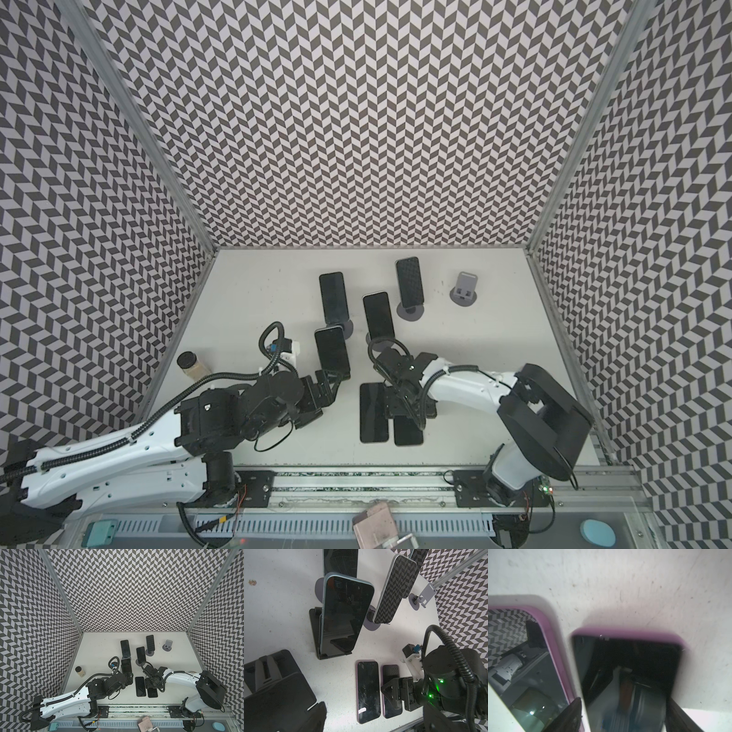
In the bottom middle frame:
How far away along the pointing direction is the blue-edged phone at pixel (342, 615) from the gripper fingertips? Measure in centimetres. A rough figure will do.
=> approximately 11 centimetres
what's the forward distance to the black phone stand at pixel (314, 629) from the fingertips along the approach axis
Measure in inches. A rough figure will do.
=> approximately 7 inches
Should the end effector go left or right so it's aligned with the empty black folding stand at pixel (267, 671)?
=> left
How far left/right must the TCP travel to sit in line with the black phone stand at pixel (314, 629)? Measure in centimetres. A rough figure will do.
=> left 13 centimetres
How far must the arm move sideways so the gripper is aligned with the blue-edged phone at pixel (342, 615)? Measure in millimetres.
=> left 45 millimetres
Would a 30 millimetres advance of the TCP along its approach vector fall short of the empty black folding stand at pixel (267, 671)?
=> yes
